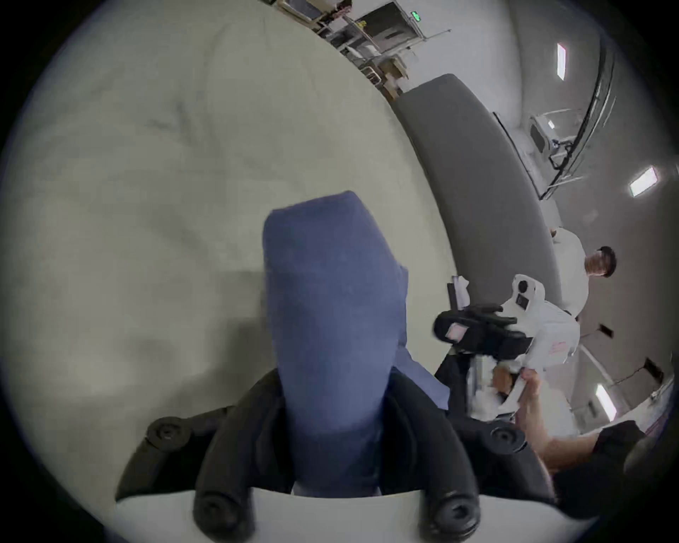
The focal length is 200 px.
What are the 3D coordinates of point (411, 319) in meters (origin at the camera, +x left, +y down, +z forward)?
(-0.131, 0.085, 0.344)

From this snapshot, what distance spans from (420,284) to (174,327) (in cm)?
42.8

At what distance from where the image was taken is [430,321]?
0.428m

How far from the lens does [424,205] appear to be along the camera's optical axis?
65.9 centimetres

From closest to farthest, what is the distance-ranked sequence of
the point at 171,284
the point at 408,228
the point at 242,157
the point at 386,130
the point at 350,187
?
1. the point at 171,284
2. the point at 242,157
3. the point at 350,187
4. the point at 408,228
5. the point at 386,130

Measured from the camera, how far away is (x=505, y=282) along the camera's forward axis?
0.690 meters

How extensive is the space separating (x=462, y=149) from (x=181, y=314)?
1168 millimetres

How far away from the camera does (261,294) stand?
14.6 centimetres

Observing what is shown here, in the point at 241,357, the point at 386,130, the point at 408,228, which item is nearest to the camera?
the point at 241,357

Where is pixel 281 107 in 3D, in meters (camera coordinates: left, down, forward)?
(0.079, -0.225, 0.206)

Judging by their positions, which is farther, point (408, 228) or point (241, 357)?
point (408, 228)

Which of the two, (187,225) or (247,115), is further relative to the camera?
(247,115)

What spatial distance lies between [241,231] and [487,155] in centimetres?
108.8

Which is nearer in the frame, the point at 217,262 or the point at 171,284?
the point at 171,284

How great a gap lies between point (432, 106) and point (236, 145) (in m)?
1.261

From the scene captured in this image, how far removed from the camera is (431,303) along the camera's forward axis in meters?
0.455

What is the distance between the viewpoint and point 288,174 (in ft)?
0.638

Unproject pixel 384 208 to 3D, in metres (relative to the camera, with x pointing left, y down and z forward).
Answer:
(-0.086, -0.121, 0.365)

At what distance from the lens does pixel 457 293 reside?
0.713 meters

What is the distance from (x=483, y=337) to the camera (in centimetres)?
18.0

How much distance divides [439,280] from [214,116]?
2.082 feet

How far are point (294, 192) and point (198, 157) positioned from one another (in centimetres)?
10.2

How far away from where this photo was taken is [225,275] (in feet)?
0.417
